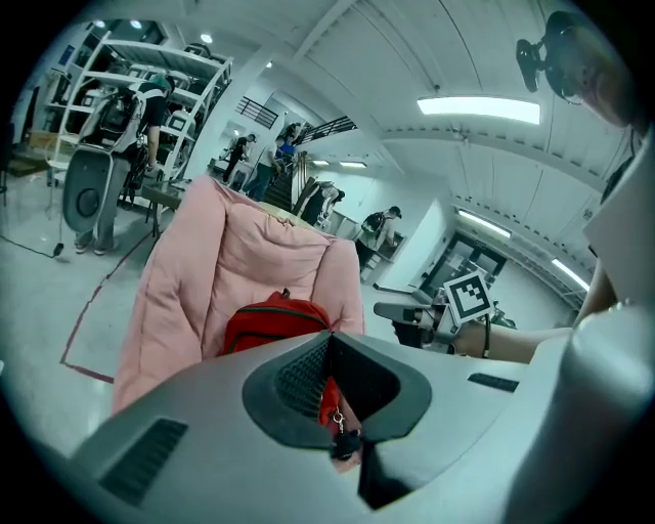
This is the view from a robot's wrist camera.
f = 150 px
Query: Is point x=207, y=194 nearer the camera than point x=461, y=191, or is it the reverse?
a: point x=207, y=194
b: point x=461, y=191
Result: a
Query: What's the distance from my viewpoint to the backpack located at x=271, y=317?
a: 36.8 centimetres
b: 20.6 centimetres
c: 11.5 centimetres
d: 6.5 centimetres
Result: a
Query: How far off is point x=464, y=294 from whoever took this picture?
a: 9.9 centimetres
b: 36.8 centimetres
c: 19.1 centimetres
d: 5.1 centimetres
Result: c
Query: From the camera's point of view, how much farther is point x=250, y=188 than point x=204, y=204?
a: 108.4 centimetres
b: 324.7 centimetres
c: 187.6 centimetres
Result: b
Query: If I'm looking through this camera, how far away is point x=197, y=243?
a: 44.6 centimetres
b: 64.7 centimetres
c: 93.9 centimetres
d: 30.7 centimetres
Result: d
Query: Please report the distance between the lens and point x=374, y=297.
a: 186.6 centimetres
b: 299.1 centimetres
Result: b
